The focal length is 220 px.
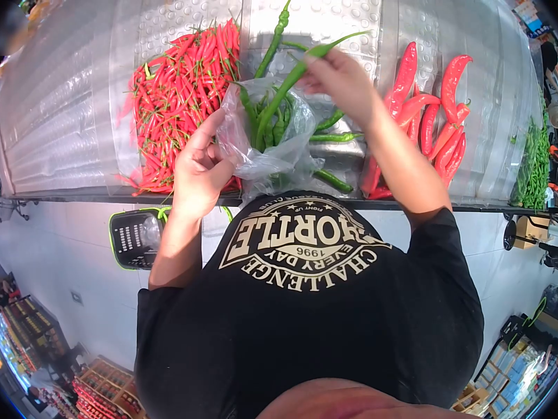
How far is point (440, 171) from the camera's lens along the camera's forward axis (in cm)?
45.3

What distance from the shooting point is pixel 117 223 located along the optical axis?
1122mm

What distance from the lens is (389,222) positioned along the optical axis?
1.388 meters

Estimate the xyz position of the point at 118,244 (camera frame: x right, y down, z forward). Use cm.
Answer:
(-106.4, 23.5, 112.1)

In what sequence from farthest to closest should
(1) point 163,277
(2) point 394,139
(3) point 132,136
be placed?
(3) point 132,136 > (1) point 163,277 > (2) point 394,139

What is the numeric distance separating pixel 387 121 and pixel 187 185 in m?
0.283

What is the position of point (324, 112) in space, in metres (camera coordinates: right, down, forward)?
(0.106, -0.225, 0.457)

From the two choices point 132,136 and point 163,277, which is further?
point 132,136

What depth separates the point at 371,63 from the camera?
377mm

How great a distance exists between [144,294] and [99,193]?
53.3 centimetres

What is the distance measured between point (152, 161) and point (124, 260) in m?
0.996

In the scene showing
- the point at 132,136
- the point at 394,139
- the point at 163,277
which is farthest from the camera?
the point at 132,136

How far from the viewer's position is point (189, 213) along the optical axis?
10.89 inches

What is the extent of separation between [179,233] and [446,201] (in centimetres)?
42.7

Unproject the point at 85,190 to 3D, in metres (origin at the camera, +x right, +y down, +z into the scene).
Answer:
(-0.768, -0.071, 0.590)

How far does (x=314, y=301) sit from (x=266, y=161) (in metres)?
0.215

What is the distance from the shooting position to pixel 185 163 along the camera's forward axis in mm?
257

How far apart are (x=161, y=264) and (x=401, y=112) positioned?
0.565 meters

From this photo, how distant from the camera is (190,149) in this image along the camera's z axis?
0.841ft

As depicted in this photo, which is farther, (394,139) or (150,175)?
(150,175)

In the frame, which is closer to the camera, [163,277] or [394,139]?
[394,139]

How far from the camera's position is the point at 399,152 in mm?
263

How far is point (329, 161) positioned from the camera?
526 mm
